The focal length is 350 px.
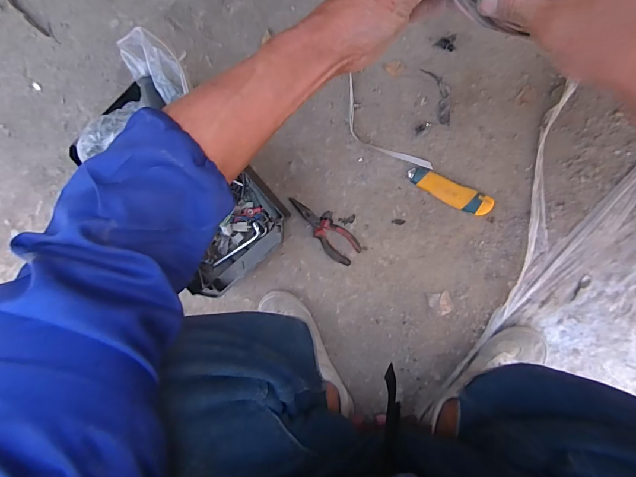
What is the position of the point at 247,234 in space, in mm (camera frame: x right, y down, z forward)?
(-129, -9, 647)

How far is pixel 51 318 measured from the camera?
20.0cm

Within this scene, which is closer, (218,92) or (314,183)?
(218,92)

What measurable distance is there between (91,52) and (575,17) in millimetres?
767

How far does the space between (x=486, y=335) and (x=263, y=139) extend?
55.9 cm

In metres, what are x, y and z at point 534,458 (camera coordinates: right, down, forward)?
(0.208, 0.211, 0.327)

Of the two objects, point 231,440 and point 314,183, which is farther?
point 314,183

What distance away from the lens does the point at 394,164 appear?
24.54 inches

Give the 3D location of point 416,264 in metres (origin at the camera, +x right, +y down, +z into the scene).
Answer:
(0.183, 0.047, 0.635)

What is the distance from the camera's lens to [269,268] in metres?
0.671

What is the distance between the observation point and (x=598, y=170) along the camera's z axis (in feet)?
1.953

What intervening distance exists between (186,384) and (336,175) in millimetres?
461

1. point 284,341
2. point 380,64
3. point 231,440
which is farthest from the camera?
point 380,64

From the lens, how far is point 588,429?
0.319 meters

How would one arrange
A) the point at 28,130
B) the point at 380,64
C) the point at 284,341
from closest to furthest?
the point at 284,341
the point at 380,64
the point at 28,130

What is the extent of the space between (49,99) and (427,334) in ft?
2.761

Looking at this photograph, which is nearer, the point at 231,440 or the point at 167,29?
the point at 231,440

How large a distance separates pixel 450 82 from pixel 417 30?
0.356 ft

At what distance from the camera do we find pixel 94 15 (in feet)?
2.149

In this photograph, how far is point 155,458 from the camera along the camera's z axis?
199 millimetres

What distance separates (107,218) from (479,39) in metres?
0.641

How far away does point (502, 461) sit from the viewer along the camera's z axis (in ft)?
1.187

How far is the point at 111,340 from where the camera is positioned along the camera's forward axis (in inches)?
7.92
